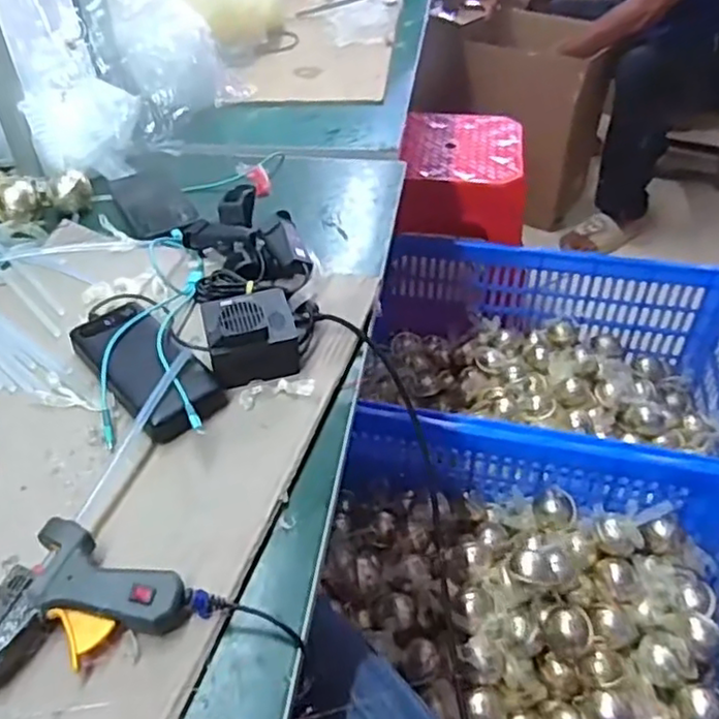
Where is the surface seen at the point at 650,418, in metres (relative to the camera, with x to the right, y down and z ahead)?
(0.512, 0.101, 1.299)

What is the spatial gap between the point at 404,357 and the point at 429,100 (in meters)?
0.89

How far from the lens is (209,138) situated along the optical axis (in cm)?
95.3

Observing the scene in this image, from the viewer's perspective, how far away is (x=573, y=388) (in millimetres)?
1341

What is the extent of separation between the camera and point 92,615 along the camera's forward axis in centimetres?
42.5

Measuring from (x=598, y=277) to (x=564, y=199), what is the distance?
86.7cm

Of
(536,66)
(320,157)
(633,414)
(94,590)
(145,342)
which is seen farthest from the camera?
(536,66)

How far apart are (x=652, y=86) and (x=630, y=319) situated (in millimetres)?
832

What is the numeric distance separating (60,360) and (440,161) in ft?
3.42

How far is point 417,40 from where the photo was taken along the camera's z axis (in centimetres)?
122.3

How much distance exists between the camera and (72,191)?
0.80 meters

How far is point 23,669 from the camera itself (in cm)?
41.8

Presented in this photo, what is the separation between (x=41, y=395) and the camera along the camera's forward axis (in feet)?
1.89

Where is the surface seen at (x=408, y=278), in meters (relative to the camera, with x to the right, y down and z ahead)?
(0.100, -0.178, 1.466)

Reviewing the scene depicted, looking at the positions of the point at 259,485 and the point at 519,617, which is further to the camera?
the point at 519,617

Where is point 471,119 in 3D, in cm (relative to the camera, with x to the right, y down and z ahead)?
(25.7, -56.5, 158.5)

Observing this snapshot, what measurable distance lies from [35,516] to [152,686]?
0.531 feet

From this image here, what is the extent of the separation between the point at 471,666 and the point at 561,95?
1559mm

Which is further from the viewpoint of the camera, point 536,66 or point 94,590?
point 536,66

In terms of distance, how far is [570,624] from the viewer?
90.3cm

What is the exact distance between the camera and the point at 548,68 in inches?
73.45

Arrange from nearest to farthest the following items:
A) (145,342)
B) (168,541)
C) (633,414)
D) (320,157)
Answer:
(168,541) < (145,342) < (320,157) < (633,414)
